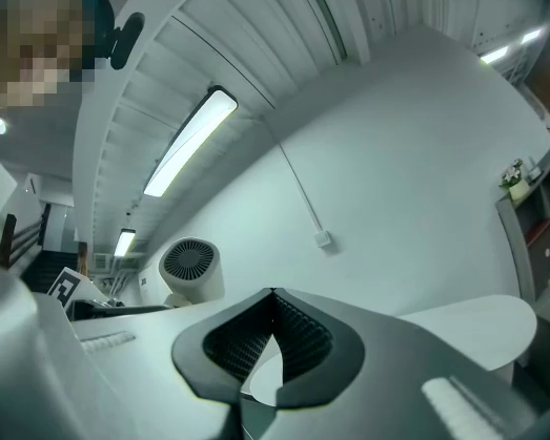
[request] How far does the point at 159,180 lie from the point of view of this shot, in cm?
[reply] 115.9 cm
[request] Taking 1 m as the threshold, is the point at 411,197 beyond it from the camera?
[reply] no
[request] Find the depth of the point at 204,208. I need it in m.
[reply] 1.727 m
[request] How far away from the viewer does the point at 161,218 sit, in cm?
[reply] 240.8 cm
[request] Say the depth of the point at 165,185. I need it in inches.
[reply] 49.1 in
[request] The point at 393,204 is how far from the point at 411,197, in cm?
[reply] 10.4 cm
